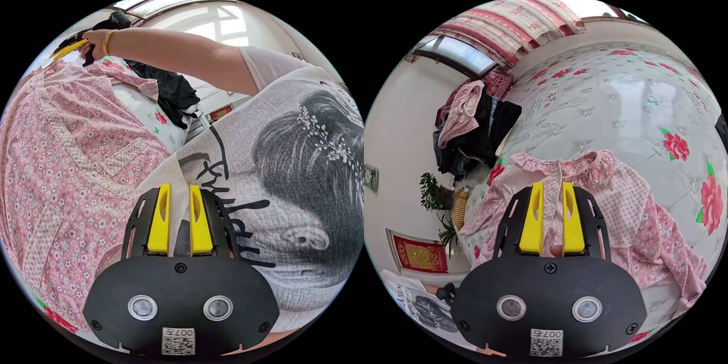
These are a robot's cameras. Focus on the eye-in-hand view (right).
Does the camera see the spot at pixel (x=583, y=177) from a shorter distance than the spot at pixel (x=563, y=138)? Yes.
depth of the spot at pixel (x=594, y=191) 19.6 cm from the camera.
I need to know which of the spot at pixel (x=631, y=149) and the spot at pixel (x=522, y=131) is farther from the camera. The spot at pixel (x=522, y=131).
